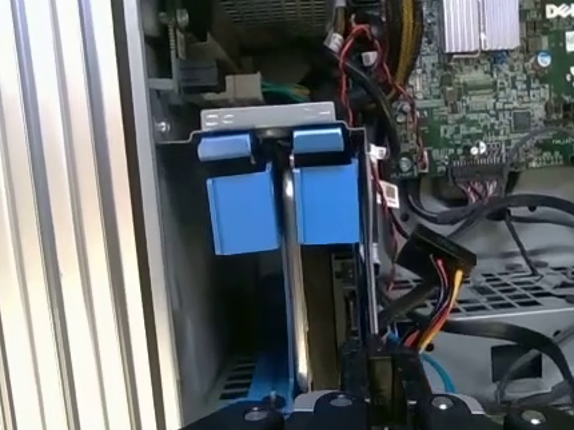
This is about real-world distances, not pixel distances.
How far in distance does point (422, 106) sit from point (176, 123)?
173 mm

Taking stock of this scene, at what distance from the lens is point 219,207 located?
17.9cm

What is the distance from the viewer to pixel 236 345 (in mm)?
286

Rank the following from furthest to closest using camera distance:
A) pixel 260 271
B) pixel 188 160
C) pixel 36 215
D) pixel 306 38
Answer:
pixel 36 215
pixel 260 271
pixel 306 38
pixel 188 160

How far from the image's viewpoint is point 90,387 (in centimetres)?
34.3

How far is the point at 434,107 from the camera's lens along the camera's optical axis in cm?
30.6

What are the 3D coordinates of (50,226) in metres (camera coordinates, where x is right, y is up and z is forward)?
(-0.144, -0.007, 0.336)

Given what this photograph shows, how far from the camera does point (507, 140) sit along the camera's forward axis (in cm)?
30.7

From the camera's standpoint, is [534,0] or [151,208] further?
[534,0]

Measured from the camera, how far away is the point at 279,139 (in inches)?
7.27

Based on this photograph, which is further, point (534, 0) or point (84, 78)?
point (84, 78)

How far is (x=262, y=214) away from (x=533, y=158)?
206 mm

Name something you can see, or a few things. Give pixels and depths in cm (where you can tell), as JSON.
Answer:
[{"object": "silver blue-framed disk", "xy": [295, 282], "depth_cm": 18.7}, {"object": "black wire plug", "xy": [393, 417]}]

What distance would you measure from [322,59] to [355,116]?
0.171 ft

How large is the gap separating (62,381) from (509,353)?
0.879 ft

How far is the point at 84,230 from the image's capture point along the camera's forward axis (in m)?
0.336

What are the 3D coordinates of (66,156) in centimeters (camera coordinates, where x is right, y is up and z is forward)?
(-13.3, 3.5, 33.2)

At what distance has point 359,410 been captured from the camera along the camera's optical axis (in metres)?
0.104
